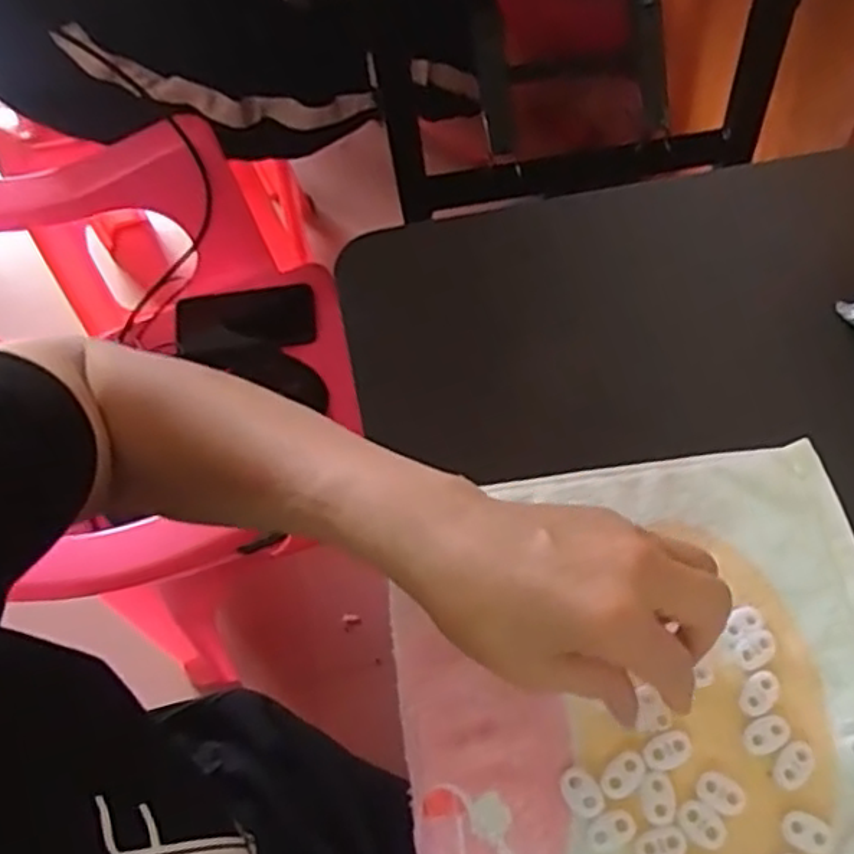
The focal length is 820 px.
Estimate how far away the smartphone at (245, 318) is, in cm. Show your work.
Edges: (175, 322), (316, 314)
True span parallel to the image plane ≈ 17.5 cm
Apparent span = sqrt((316 - 175)^2 + (322 - 314)^2) = 141 px
Distance from the camera = focal length * true span / apparent span = 820 * 17.5 / 141 = 101.8 cm
